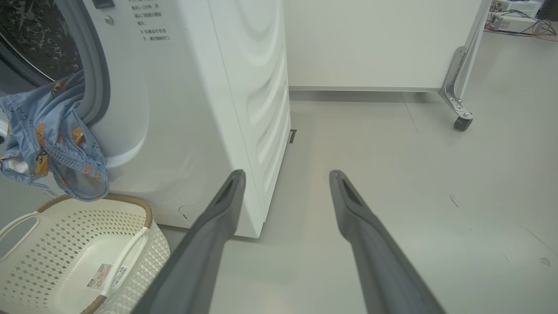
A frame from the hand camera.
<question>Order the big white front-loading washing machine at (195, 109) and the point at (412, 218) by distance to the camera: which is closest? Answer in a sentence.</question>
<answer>Between the point at (412, 218) and the big white front-loading washing machine at (195, 109), the nearer to the camera turns out to be the big white front-loading washing machine at (195, 109).</answer>
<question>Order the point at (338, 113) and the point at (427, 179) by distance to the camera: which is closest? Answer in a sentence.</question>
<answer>Between the point at (427, 179) and the point at (338, 113), the nearer to the camera turns out to be the point at (427, 179).</answer>
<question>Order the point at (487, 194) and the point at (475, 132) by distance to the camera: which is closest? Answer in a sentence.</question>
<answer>Between the point at (475, 132) and the point at (487, 194), the nearer to the camera turns out to be the point at (487, 194).</answer>
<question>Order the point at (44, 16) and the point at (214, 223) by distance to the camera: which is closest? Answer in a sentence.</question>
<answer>Between the point at (214, 223) and the point at (44, 16), the nearer to the camera turns out to be the point at (214, 223).</answer>
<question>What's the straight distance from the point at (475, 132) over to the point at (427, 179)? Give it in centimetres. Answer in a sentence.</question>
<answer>The straight-line distance between the point at (475, 132) and the point at (427, 179) is 32.6 centimetres.</answer>
